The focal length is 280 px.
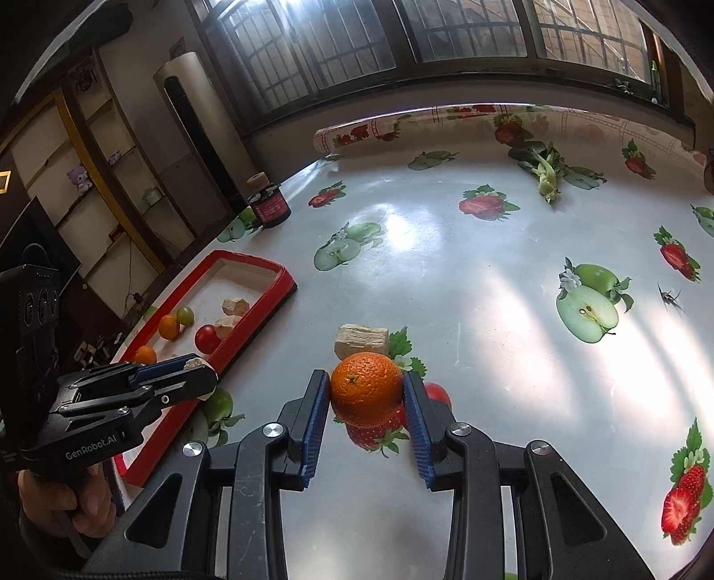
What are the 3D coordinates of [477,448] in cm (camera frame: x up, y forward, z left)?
(-3.9, 6.5, -3.2)

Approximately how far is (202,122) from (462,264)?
201.5 cm

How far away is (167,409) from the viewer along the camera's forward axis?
0.724ft

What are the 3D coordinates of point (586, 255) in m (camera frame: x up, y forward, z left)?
(0.050, 0.199, -0.216)

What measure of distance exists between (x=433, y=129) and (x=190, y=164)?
1.98m

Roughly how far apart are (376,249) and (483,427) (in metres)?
0.21

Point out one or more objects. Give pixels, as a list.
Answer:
- red tomato (440, 395)

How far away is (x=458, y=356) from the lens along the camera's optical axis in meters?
0.19

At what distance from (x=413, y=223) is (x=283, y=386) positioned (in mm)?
227

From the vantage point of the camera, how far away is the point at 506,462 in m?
0.06

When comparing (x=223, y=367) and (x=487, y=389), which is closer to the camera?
(x=487, y=389)

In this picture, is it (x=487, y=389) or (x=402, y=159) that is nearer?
(x=487, y=389)

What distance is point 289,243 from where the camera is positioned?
0.38 m

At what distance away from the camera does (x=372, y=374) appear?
0.387 ft

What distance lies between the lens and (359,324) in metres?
0.24

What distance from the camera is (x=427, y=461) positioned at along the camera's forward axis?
6.9cm

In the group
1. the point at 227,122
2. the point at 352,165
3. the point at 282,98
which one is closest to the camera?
the point at 352,165

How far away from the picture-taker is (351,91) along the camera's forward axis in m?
1.21
